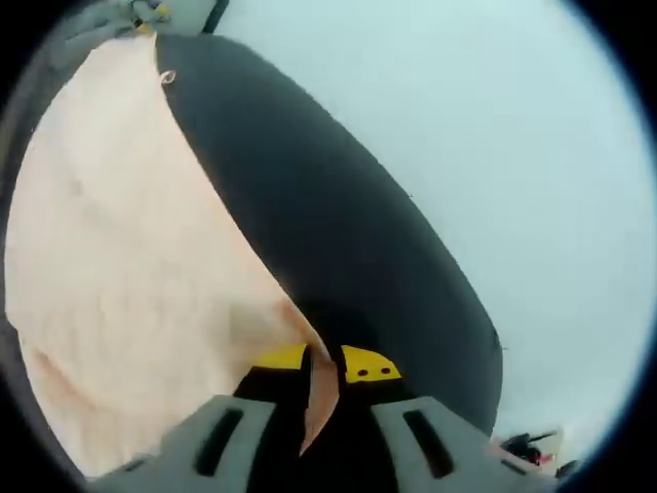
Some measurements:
Compute the depth of pixel (440, 146) in camera coordinates.
(a) 0.601 m (b) 0.401 m (c) 0.268 m
c
So how far is pixel (384, 86) from pixel (411, 131)?
(a) 0.031 m (b) 0.018 m (c) 0.094 m (d) 0.054 m
c
What's the camera's distance to pixel (354, 260)?
(a) 0.176 m (b) 0.088 m (c) 0.349 m
a
Tell me if pixel (303, 110) is beyond 0.2 m from the camera.
(a) No (b) Yes
b
From the camera, how far is pixel (411, 131)?
(a) 0.148 m (b) 0.288 m
b
ok so pixel (470, 326) and pixel (384, 86), which one is further away from the camera in this shot
(a) pixel (470, 326) (b) pixel (384, 86)
b
